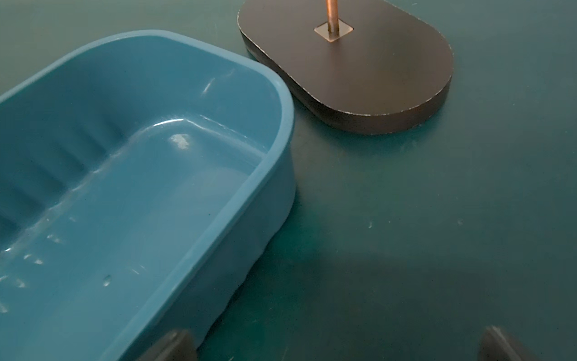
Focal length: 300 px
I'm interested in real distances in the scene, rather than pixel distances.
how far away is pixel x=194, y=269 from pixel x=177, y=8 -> 37.0 centimetres
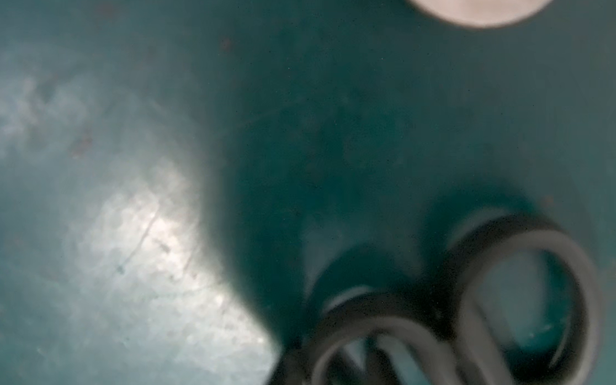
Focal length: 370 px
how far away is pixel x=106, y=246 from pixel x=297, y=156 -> 4.5 centimetres
